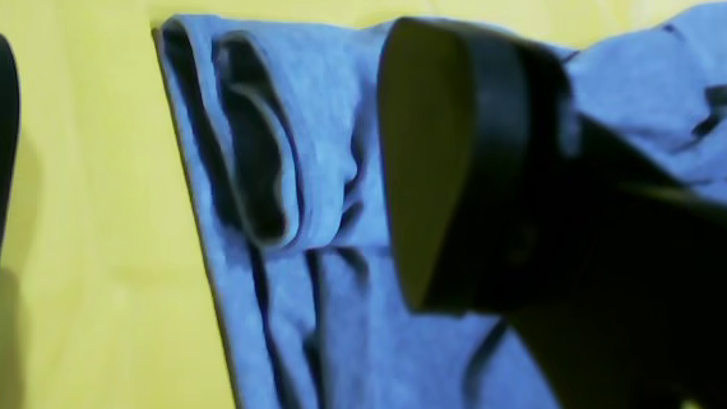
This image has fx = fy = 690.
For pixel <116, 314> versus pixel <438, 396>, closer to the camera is pixel <116, 314>.
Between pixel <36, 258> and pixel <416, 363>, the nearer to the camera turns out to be pixel <36, 258>.
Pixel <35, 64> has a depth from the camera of 21.7 cm.
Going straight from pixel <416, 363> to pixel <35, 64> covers 18.3 cm.
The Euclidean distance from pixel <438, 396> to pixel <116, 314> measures 13.3 cm.
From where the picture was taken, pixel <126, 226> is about 22.9 cm away.
